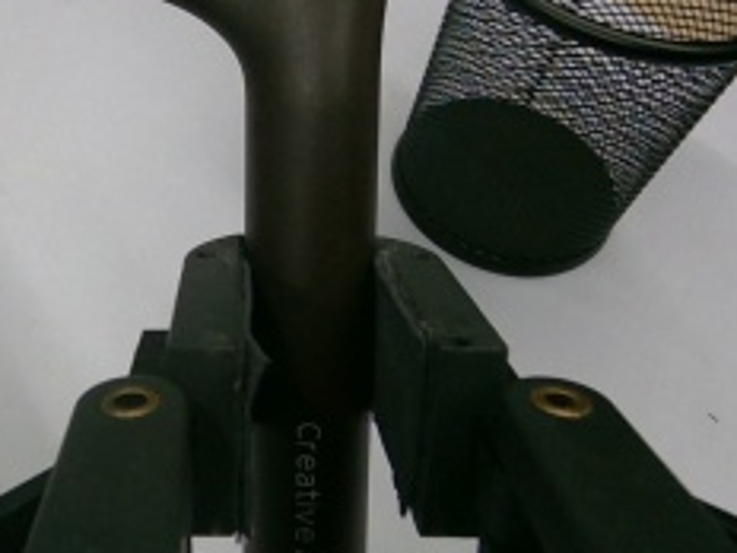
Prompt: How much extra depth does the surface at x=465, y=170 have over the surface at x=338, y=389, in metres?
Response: About 0.143 m

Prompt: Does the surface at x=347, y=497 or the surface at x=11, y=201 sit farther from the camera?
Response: The surface at x=11, y=201

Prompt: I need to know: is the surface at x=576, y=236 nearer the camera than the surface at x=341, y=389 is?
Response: Nope

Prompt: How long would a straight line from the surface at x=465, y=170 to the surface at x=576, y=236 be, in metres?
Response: About 0.043 m

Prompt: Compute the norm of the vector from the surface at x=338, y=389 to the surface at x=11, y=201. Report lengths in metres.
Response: About 0.189 m

